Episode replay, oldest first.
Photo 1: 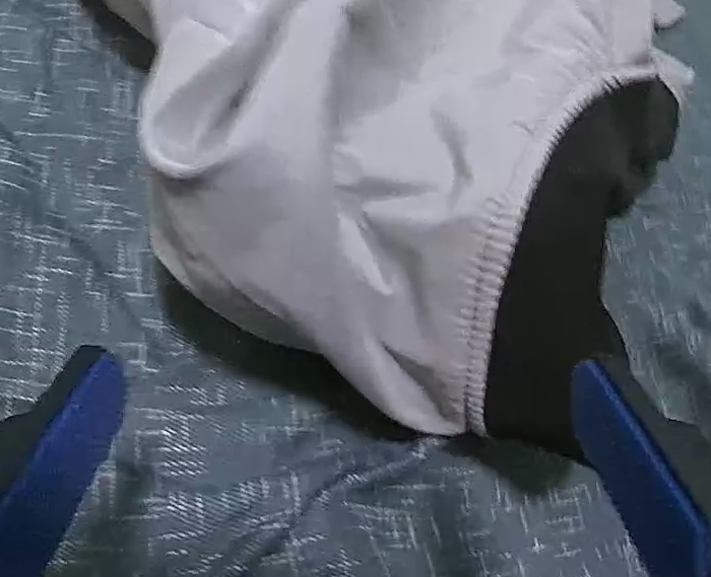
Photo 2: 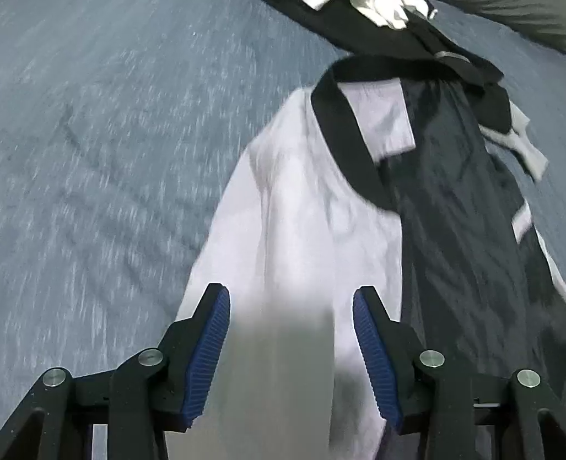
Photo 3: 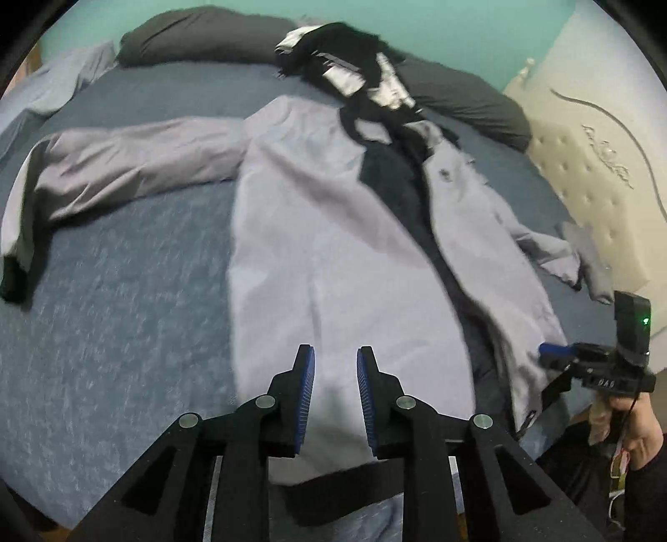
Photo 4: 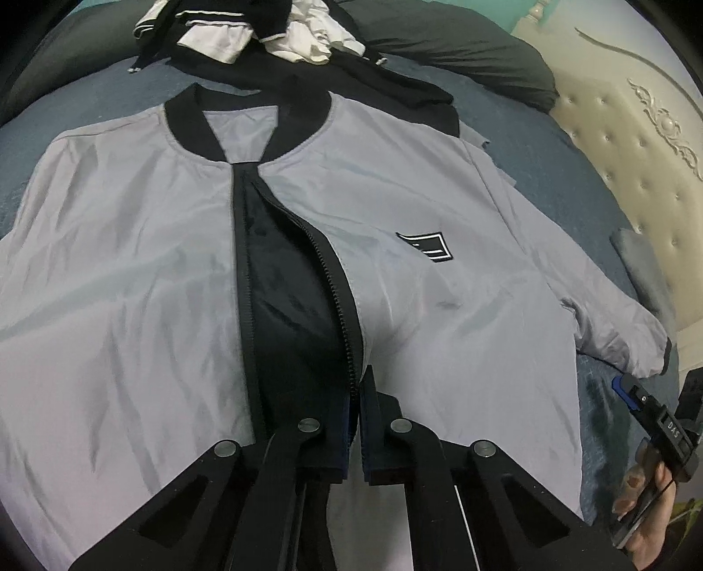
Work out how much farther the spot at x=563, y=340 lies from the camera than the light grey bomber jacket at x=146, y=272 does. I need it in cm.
Roughly 5.4 cm
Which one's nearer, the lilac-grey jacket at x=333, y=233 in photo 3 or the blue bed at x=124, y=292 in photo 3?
The blue bed
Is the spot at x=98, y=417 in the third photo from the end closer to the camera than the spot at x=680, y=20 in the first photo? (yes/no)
Yes
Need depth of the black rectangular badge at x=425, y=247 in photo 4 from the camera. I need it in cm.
Roughly 18.7 cm
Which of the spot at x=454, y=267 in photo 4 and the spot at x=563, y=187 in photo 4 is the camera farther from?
The spot at x=563, y=187 in photo 4
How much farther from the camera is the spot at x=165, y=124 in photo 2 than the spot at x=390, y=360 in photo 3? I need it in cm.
7.4 cm
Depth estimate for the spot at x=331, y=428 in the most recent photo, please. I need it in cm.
Roughly 8.4 cm
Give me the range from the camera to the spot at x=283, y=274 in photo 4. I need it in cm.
Roughly 15.2 cm
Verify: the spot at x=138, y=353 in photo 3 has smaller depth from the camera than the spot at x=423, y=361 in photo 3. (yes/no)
Yes
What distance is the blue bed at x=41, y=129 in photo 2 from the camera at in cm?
Roughly 27.2 cm
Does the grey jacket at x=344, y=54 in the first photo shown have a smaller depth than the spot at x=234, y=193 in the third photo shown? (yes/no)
Yes
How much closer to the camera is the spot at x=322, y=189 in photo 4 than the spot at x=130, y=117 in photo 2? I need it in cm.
11.9 cm
